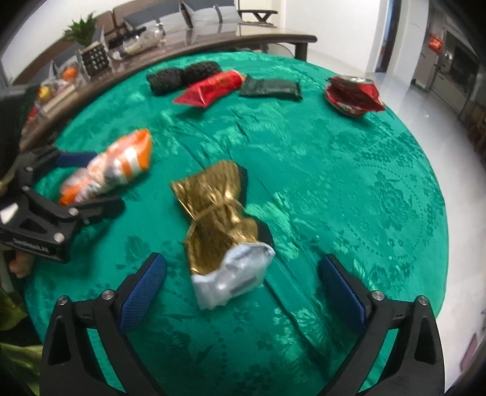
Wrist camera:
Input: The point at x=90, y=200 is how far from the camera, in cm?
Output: About 10.9 centimeters from the camera.
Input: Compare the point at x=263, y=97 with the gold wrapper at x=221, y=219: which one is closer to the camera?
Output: The nearer one is the gold wrapper at x=221, y=219.
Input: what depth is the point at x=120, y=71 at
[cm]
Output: Around 34.1 centimeters.
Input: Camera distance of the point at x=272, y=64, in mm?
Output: Somewhere near 313 millimeters.
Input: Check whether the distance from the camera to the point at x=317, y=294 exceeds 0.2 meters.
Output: No.
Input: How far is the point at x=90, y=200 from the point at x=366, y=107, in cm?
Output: The distance is about 30.6 centimeters.
